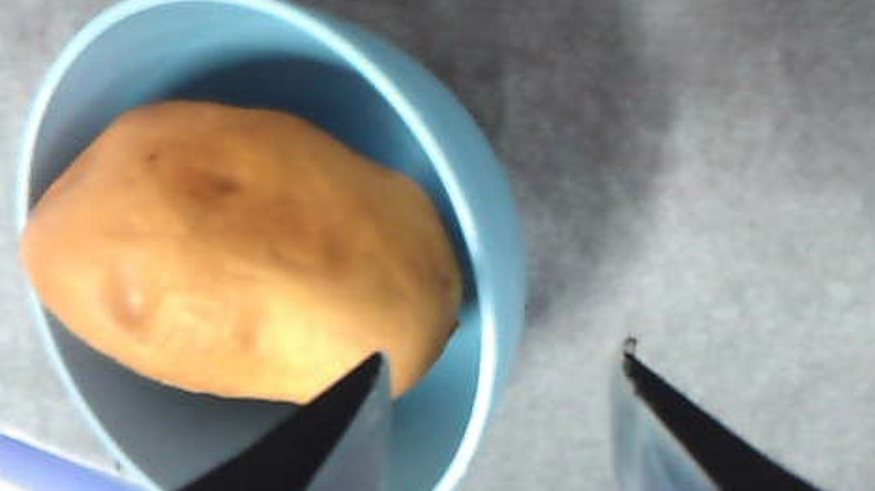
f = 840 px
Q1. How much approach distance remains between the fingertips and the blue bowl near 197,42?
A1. That'd be 0.073 m.

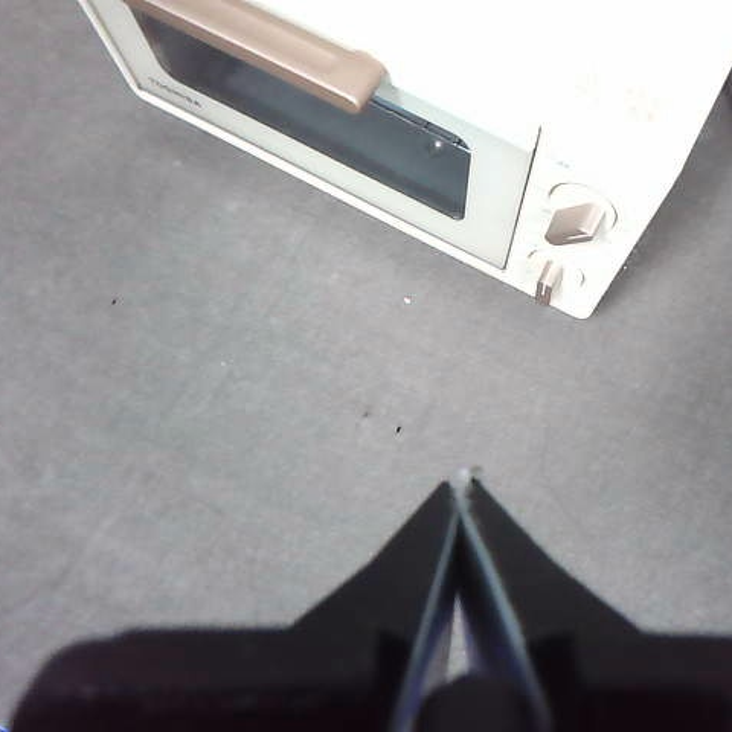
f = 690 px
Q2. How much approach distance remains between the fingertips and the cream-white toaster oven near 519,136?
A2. That'd be 0.225 m.

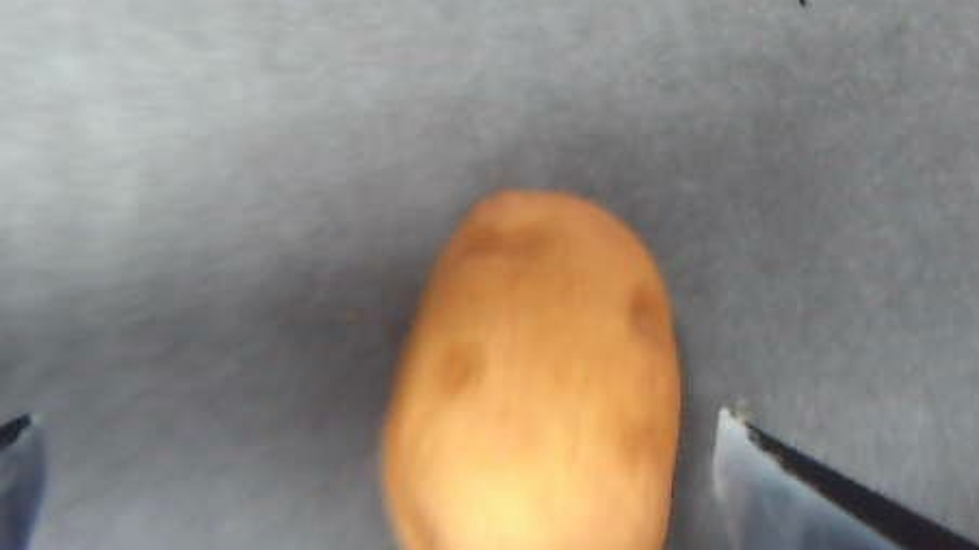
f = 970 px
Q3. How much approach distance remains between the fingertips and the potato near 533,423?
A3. That'd be 0.045 m.

